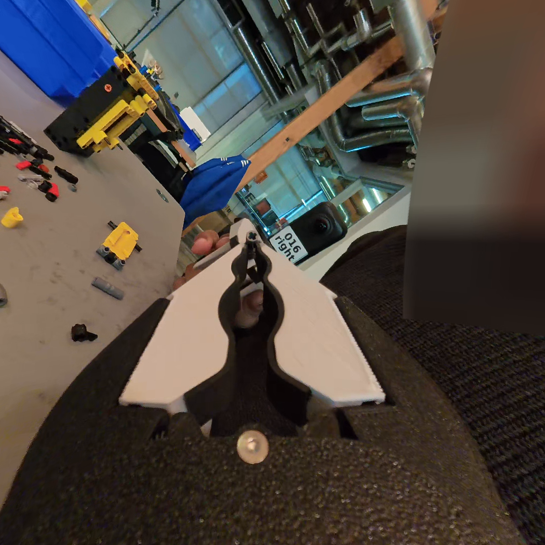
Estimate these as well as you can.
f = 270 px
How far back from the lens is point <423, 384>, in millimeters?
70 millimeters
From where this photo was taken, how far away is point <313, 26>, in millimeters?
3759 millimeters
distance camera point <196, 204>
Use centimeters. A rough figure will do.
194 centimeters
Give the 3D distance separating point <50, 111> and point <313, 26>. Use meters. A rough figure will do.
4.71 meters
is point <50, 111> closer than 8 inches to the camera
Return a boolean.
false
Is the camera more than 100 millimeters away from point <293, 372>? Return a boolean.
false
